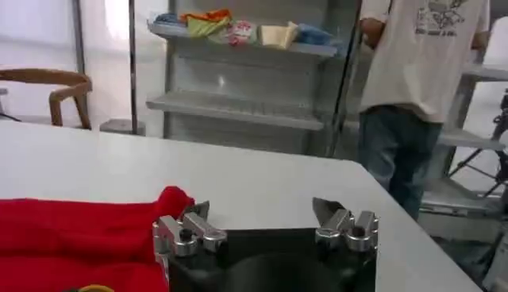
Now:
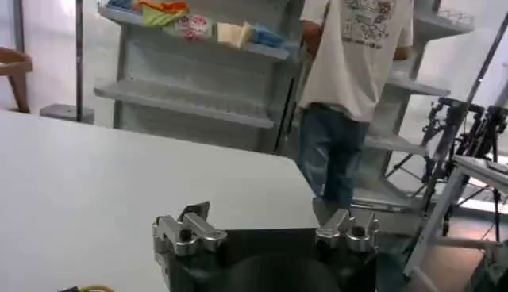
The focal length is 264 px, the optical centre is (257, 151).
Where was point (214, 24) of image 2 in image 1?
[258, 27]
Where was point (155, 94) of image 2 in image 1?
[203, 103]
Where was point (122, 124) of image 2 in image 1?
[171, 135]
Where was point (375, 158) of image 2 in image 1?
[439, 156]
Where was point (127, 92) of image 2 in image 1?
[174, 103]
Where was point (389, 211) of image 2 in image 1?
[457, 215]
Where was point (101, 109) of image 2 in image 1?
[152, 122]
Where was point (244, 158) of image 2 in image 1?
[307, 164]
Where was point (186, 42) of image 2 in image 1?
[230, 49]
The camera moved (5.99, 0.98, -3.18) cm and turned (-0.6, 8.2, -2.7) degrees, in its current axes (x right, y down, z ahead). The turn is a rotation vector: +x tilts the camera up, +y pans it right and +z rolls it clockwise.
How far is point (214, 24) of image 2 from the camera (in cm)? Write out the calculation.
Match in image 1: (258, 27)
Lens distortion: small
Without the rotation = (258, 27) rotated by (0.6, -8.2, 2.7) degrees = (226, 22)
Parallax in x = 226 - 214 = 12 px
Pixels from centre = 226 - 257 = -31 px
Depth = (focal length × move right - pixels from centre × move ahead) / parallax = (264 × 5.99 - (-31) × (-3.18)) / 12 = (1581.36 - 98.58) / 12 = 1482.78 / 12 = 123.6 cm
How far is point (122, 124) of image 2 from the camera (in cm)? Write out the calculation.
Match in image 1: (171, 135)
Lens distortion: small
Without the rotation = (171, 135) rotated by (0.6, -8.2, 2.7) degrees = (128, 126)
Parallax in x = 128 - 122 = 6 px, too small to triangulate
Depth ≈ 165.9 cm
